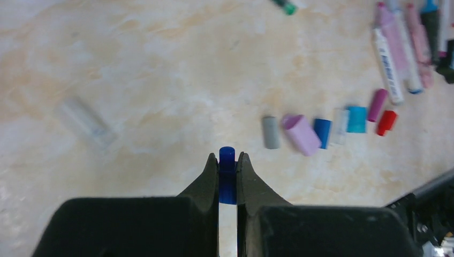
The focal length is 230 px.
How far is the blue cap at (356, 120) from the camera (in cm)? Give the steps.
Real size ~ 3.0 cm
Edges: (356, 106), (356, 132)
Size in pixels = 132 - 106 = 26 px
Depth = focal length * real size / size in pixels = 230 * 3.0 / 26 = 26.5 cm
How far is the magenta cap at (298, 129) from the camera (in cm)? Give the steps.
Real size ~ 4.7 cm
Edges: (288, 114), (314, 153)
Size in pixels = sqrt((314 - 288)**2 + (153 - 114)**2) = 47 px
Depth = focal length * real size / size in pixels = 230 * 4.7 / 47 = 23.0 cm
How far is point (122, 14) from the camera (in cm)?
16.7
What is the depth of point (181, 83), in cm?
18.9
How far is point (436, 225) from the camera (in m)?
0.356
